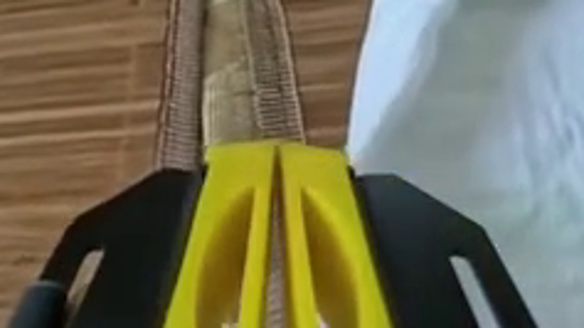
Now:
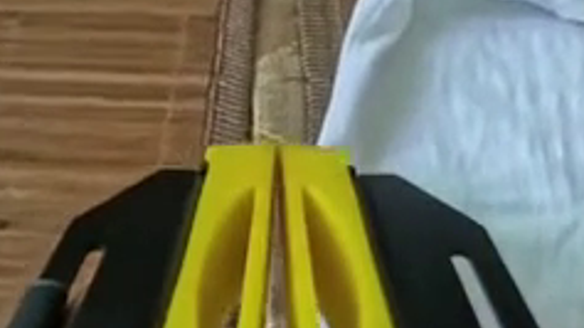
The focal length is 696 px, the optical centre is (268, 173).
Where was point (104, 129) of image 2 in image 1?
[64, 162]
